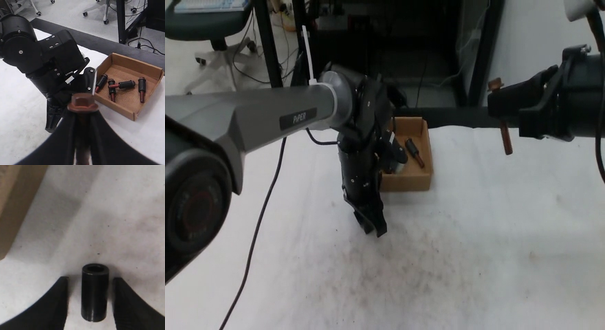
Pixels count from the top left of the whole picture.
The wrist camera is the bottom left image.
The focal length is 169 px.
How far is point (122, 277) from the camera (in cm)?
12.0
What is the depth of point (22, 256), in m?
0.119
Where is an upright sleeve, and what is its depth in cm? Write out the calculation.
Location: (94, 297)
Endpoints: (93, 321), (95, 263)
Size in pixels = sqrt((95 - 93)**2 + (321 - 263)**2) = 58 px
Actual size ~ 3.7 cm
Distance from the camera = focal length * actual size / size in pixels = 169 * 3.7 / 58 = 10.8 cm
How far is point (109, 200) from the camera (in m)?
0.107
